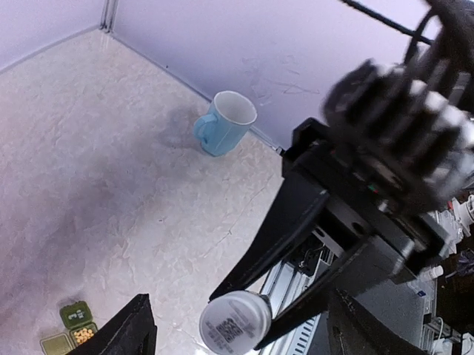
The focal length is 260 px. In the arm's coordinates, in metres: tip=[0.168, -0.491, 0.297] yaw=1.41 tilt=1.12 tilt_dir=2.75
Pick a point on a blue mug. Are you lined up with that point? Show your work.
Blue mug: at (215, 136)
Spot straight below the gripper: (241, 307)
Offset right in the picture ≈ 0.063 m, ignoring height (the point only appears left of the landing spot because of the viewpoint)
Offset up in the picture ≈ 0.314 m
Picture right, in the arm's axes = (cos(yaw), sin(yaw)) = (cos(1.41), sin(1.41)) = (0.160, 0.987)
Picture up, in the arm's axes = (-sin(yaw), cos(yaw)) = (-0.987, 0.160)
Move = offset right * picture right + offset up * picture up = 0.063 * (0.160, 0.987) + 0.314 * (-0.987, 0.160) = (-0.300, 0.112) m
New position = tip + move = (0.168, -0.491) + (-0.300, 0.112) = (-0.132, -0.379) m
Distance to move = sqrt((-0.300)^2 + 0.112^2) = 0.320 m
Lined up (within 0.02 m)? 0.320 >= 0.02, so no
